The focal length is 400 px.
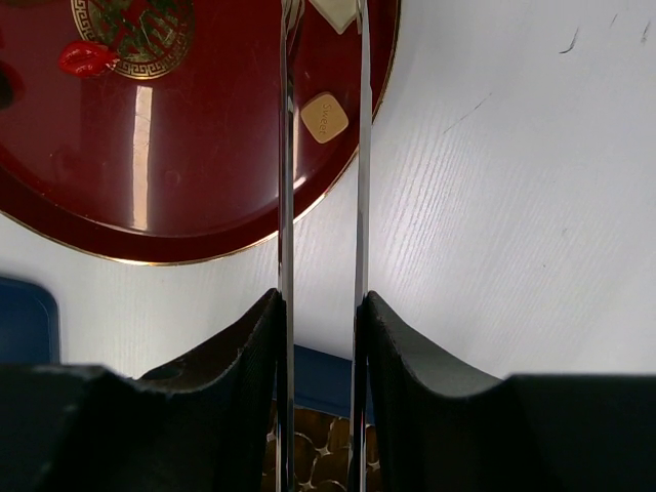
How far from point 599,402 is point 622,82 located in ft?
0.923

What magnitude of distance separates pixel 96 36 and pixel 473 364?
1.148ft

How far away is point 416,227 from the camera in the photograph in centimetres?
28.1

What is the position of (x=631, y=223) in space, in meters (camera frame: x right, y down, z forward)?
(0.210, -0.015, 0.276)

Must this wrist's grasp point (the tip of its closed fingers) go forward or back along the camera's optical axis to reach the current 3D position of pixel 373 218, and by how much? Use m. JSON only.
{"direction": "forward", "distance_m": 0.129}

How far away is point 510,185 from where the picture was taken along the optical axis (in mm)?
267

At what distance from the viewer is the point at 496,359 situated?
0.327 metres

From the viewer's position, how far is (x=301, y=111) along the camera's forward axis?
23.9cm

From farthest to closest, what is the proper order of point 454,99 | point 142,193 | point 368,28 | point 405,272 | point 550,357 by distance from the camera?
point 550,357, point 405,272, point 142,193, point 454,99, point 368,28

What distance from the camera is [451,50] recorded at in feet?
0.769

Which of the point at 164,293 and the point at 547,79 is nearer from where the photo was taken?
the point at 547,79

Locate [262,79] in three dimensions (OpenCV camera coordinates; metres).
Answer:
(-0.040, -0.100, 0.240)

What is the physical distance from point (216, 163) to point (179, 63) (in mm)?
62

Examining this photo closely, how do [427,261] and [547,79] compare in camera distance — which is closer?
[547,79]

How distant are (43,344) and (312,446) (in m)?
0.234

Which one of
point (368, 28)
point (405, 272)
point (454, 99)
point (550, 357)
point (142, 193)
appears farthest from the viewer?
point (550, 357)

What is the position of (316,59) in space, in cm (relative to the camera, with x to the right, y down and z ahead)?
(-0.8, -10.9, 23.5)

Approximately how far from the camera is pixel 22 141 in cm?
25.8

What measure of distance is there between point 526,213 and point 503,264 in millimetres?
41

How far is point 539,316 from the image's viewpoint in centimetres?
30.9

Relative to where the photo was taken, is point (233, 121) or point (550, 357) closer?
point (233, 121)

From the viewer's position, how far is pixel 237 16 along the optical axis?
0.744 ft

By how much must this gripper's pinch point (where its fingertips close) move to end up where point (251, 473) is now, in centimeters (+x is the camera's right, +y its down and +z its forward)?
(-1.3, 2.8, -6.9)

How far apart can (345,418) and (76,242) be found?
0.732ft

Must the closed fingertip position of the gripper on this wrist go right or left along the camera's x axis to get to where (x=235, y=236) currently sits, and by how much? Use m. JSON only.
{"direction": "left", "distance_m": 0.061}

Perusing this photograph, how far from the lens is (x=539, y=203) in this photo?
0.272 meters

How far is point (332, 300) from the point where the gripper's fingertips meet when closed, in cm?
16.0
